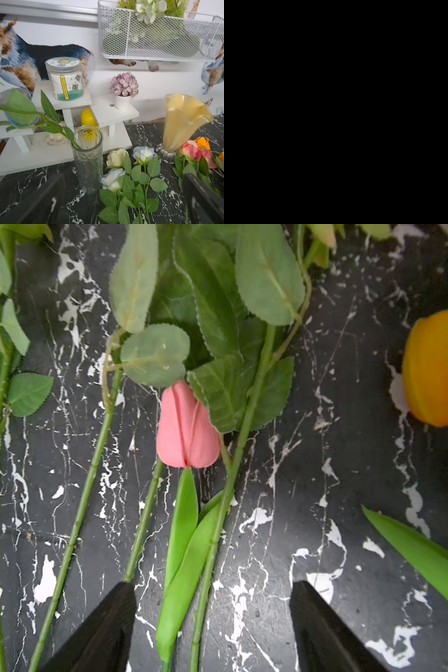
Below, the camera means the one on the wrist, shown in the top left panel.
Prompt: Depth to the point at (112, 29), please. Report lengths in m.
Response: 0.315 m.

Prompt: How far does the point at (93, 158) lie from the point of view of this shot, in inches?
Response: Approximately 12.0 in.

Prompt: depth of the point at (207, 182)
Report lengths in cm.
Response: The depth is 37.0 cm.

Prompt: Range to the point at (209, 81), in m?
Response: Depth: 0.586 m.

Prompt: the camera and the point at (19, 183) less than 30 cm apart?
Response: No.

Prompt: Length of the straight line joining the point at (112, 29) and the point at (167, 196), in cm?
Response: I get 48.3 cm.

